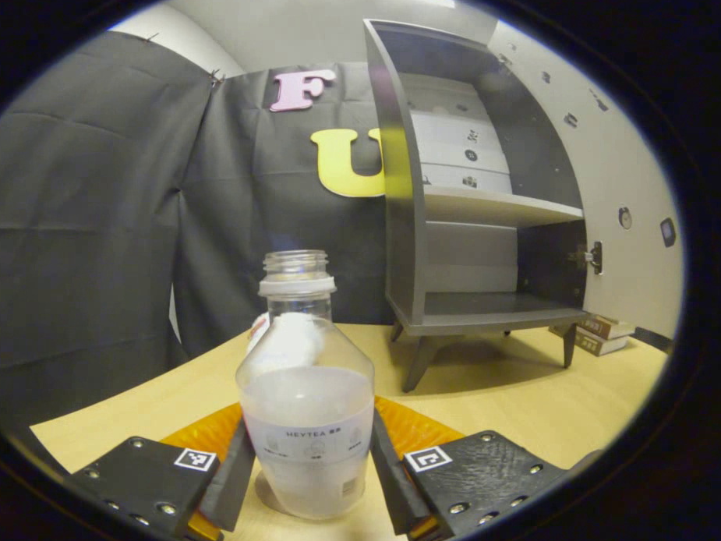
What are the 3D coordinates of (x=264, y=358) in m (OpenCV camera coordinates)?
(-0.036, 0.039, 0.086)

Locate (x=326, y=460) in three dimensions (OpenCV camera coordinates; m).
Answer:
(-0.009, 0.090, 0.075)

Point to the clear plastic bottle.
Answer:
(305, 403)

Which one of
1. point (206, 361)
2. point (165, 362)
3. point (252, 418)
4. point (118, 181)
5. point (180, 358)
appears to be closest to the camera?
point (252, 418)

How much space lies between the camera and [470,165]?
2.034ft

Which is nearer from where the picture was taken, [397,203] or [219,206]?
[397,203]

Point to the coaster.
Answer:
[270,492]

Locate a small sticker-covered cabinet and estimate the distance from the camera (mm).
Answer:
[476,200], 345 mm

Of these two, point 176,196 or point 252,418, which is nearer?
point 252,418

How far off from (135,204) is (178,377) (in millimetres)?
664

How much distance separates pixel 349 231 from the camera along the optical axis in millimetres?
775

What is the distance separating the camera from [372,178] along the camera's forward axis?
0.762 metres

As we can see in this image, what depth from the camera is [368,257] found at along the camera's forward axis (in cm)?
77.7

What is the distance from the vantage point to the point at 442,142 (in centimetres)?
62.0

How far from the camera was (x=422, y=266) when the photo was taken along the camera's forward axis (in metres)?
0.327

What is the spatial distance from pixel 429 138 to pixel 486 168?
19.7 cm

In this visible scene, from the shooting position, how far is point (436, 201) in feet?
1.220

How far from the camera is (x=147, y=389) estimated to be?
0.233 metres

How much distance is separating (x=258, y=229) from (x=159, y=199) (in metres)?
0.400

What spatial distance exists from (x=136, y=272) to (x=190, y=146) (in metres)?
0.641
